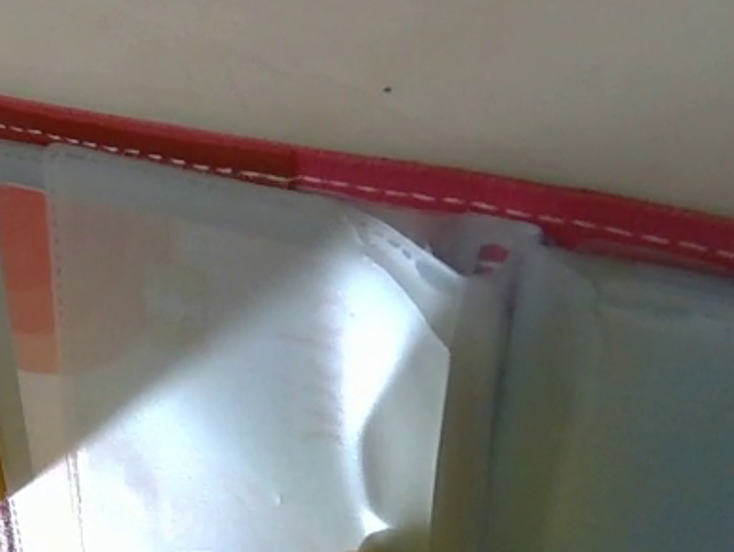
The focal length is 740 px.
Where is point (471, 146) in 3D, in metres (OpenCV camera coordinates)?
(0.009, -0.012, 0.071)

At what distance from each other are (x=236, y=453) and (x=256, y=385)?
0.01m

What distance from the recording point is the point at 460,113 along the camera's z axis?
0.231 feet

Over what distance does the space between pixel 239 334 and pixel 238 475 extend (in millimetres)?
21

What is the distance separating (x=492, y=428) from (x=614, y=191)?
27mm

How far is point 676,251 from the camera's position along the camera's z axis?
6.7 cm

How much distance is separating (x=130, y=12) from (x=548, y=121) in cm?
4.5

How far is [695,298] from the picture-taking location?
0.07 m

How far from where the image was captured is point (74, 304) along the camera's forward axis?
0.308 feet

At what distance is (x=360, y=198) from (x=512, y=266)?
1.6 cm

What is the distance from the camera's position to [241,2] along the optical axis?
0.242 feet

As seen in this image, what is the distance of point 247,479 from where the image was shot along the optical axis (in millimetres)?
93

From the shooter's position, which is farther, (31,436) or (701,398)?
(31,436)

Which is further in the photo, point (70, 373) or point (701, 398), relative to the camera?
point (70, 373)

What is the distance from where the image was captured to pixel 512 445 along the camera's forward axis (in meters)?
0.08

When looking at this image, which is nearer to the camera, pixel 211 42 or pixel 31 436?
pixel 211 42

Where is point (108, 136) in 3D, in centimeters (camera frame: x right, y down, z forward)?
(-3.0, -1.6, 8.4)

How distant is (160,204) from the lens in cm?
8.3

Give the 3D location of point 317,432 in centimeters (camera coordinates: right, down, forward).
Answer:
(-0.6, 1.8, 8.6)

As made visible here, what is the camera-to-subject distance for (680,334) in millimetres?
68
